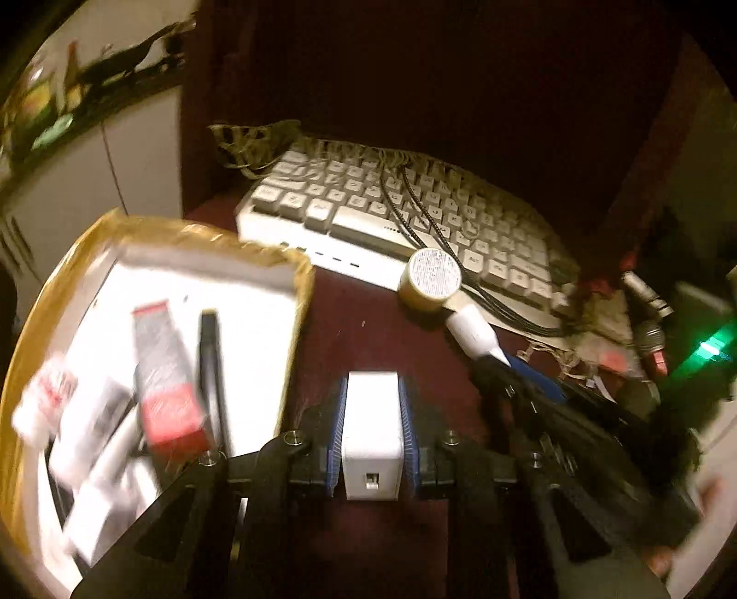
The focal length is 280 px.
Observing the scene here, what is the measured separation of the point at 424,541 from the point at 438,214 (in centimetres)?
24.5

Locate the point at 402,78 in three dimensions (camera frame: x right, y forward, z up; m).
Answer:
(0.028, 0.178, 0.196)

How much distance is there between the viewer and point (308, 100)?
0.201 metres

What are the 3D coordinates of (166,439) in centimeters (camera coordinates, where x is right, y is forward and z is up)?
(-8.2, 8.3, -5.2)

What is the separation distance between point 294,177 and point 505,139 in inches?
7.85

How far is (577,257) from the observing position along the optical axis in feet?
0.783

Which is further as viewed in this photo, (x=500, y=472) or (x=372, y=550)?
(x=372, y=550)

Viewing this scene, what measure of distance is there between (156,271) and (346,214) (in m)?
0.158

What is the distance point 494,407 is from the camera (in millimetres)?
175

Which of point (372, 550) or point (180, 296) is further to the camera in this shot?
point (180, 296)

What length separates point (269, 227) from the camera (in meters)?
0.218

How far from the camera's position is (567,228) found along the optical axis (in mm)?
238

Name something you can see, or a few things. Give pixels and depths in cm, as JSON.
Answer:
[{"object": "white charger block", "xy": [372, 433], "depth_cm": 9.0}, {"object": "yellow box", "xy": [286, 257], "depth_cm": 16.5}]

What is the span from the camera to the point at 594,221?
19.9cm

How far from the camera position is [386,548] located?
0.114m

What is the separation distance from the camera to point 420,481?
0.064 m

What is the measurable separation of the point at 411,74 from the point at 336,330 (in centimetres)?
21.8

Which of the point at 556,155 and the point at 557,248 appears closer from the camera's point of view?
the point at 556,155
